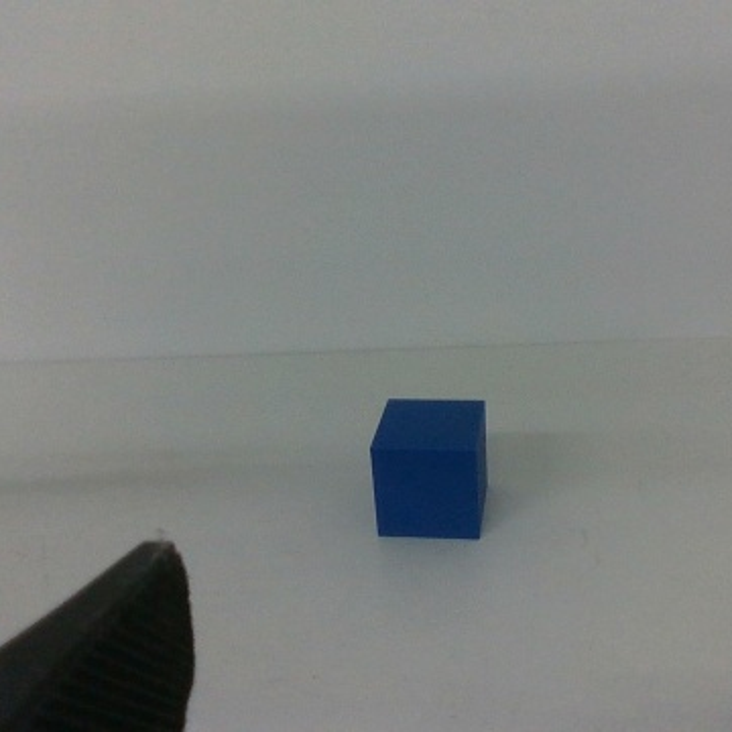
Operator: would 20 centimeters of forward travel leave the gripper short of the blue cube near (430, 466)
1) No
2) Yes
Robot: 2)
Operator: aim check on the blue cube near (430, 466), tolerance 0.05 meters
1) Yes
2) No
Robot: 2)
